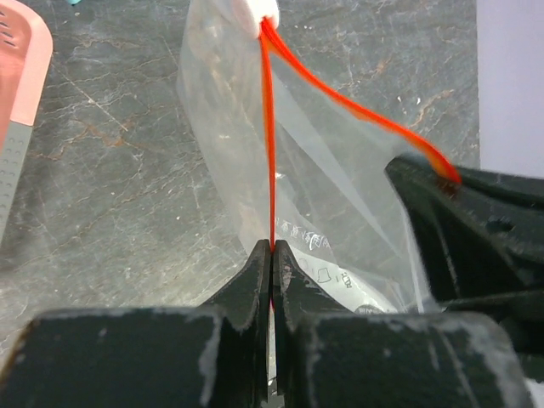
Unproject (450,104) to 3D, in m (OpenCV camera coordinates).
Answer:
(0.294, -0.169, 0.560)

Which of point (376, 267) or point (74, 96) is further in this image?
point (376, 267)

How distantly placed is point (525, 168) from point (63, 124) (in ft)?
2.30

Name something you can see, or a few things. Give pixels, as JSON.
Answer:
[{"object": "zipper", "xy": [269, 127]}]

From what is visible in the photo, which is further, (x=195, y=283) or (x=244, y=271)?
(x=195, y=283)

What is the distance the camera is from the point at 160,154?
1.016ft

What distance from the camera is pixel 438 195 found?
0.15 metres

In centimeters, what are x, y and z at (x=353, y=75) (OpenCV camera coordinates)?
(10.0, -16.9, 43.5)

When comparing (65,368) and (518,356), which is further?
(518,356)

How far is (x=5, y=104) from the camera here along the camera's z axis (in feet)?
0.80

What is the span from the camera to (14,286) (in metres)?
0.26

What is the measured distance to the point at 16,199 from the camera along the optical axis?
10.01 inches

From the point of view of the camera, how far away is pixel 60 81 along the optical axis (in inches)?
10.38

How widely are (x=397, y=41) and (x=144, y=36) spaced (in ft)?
1.16

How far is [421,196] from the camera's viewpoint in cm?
16.4

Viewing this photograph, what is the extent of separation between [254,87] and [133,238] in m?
0.20

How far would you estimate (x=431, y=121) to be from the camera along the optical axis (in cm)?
53.4

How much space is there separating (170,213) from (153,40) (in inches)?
6.29
